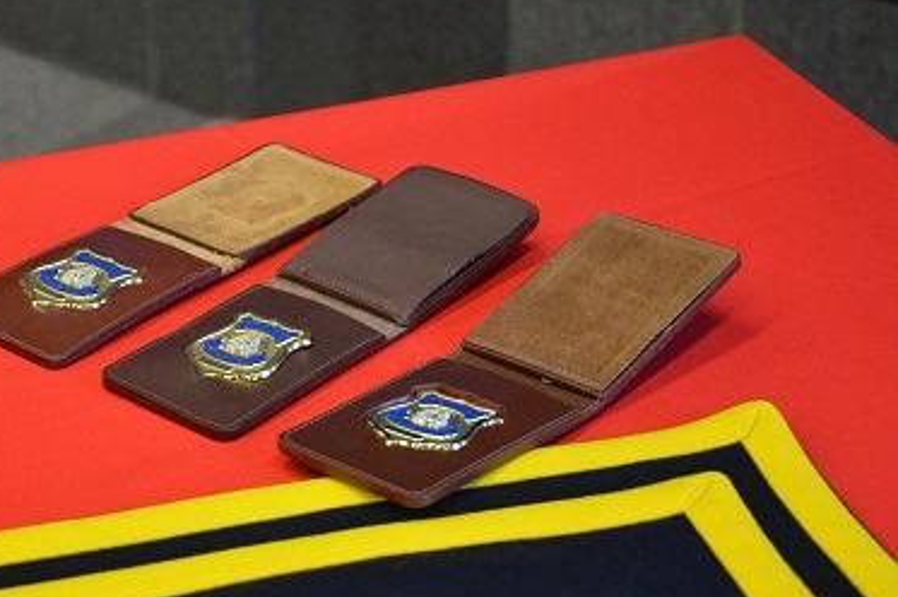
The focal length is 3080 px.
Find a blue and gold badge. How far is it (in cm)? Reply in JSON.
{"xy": [432, 420], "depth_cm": 125.6}
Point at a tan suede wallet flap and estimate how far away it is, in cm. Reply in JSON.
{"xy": [603, 302], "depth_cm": 133.0}
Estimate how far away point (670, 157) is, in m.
1.51
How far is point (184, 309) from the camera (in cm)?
137.2
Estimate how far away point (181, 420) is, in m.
1.28
